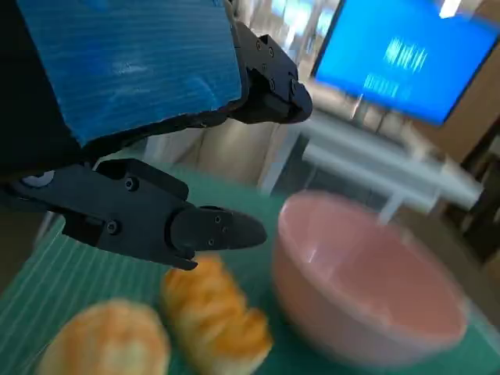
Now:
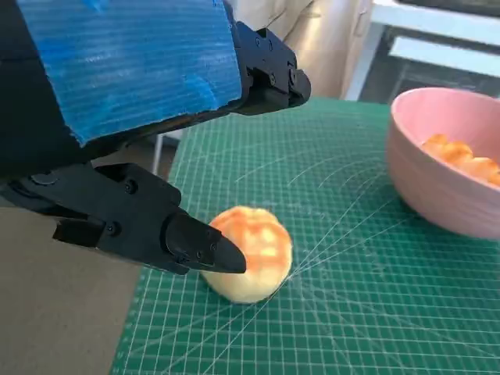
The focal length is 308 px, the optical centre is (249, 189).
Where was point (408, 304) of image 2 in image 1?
out of view
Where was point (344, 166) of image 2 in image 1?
[249, 258]
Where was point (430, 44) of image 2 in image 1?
[334, 154]
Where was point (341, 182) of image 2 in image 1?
[244, 274]
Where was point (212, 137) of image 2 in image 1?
hidden
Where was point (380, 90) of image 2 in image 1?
[292, 184]
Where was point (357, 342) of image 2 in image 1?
out of view
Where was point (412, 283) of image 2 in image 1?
out of view
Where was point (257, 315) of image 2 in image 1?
out of view
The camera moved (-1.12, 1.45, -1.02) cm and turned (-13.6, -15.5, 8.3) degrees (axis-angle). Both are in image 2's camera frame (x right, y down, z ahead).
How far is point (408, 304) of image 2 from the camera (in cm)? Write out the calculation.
Match in image 1: out of view, so can't triangulate
Estimated depth ≈ 25.2 cm
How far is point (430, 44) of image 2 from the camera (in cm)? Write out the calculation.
Match in image 1: (334, 154)
Lens distortion: small
Corrected for the turn = (334, 154) rotated by (13.6, 15.5, -8.3) degrees = (430, 45)
Parallax in y = 45 − 44 = 1 px, too small to triangulate
Estimated depth ≈ 94.5 cm
